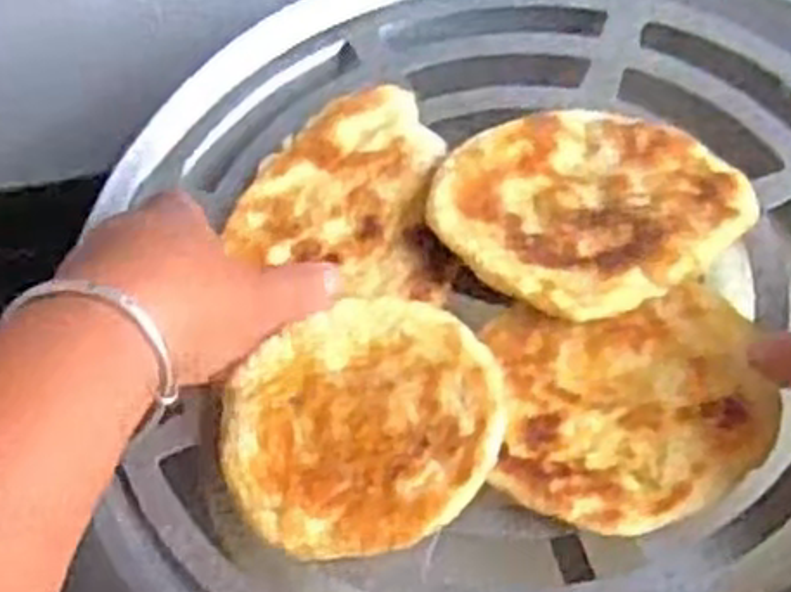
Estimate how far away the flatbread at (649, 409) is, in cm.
44.3
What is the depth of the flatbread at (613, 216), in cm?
48.2
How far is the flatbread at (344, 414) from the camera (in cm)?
44.3
